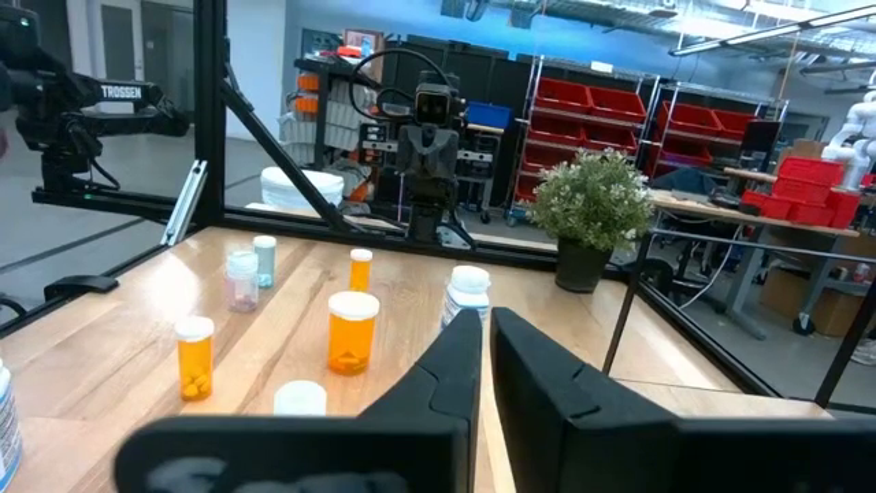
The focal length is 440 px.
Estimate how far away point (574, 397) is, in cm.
6.3
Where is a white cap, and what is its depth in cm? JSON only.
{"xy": [299, 397], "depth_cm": 27.6}
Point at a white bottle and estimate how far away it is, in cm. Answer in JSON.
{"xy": [470, 278], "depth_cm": 46.7}
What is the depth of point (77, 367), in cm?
35.7
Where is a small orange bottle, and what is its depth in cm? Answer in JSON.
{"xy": [196, 329], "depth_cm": 32.8}
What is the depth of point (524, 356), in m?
0.077
